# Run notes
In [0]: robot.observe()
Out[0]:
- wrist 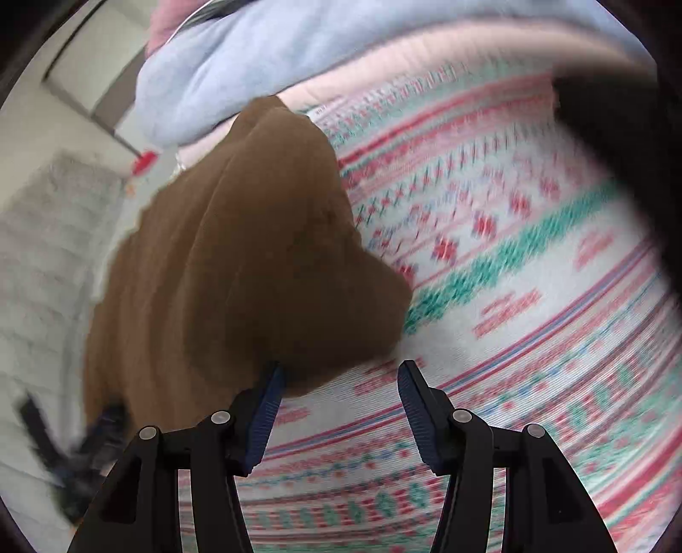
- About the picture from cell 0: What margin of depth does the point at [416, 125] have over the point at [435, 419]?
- 89 mm.
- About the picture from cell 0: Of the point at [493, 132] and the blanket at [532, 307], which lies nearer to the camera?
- The blanket at [532, 307].
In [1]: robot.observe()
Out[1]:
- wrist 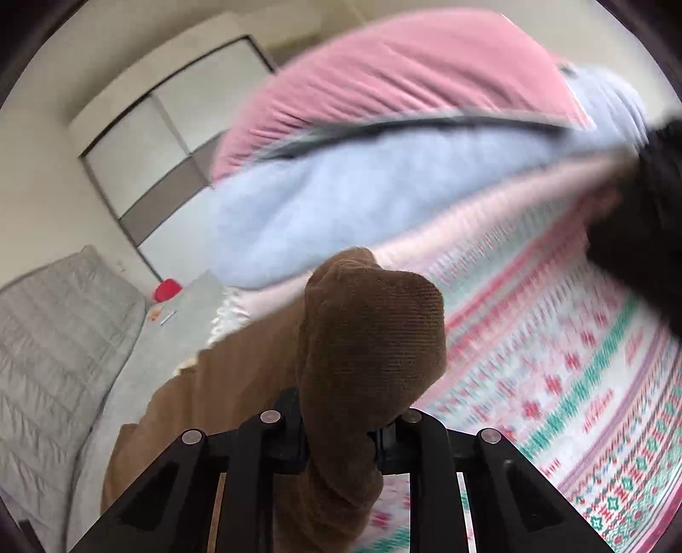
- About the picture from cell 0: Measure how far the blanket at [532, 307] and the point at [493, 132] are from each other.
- 121 mm.
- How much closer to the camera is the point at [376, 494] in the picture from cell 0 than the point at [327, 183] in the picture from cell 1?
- 238 mm.
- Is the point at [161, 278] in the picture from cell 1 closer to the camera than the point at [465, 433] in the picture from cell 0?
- Nope.
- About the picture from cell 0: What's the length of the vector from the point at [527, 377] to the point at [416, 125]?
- 182 mm.
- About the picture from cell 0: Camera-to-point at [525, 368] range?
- 87 mm.
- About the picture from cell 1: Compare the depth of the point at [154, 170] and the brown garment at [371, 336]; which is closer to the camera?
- The brown garment at [371, 336].
